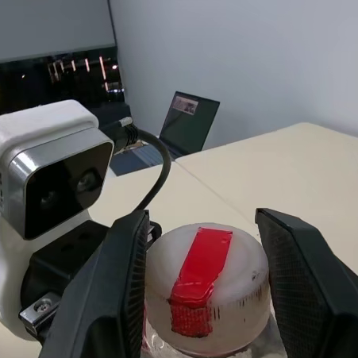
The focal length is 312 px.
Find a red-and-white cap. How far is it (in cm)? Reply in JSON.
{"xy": [202, 285], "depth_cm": 8.3}
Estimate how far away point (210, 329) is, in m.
0.085
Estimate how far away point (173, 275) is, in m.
0.088
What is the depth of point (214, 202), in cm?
53.8
